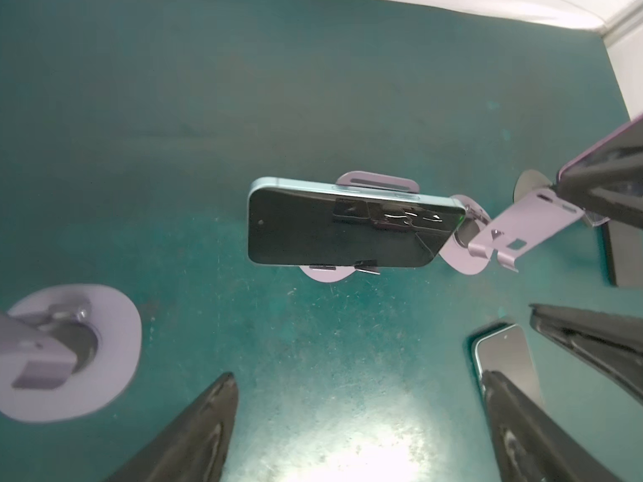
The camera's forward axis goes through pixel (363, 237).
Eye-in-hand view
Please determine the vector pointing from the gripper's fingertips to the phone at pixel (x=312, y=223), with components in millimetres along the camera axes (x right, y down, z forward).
(-29, -54, 85)

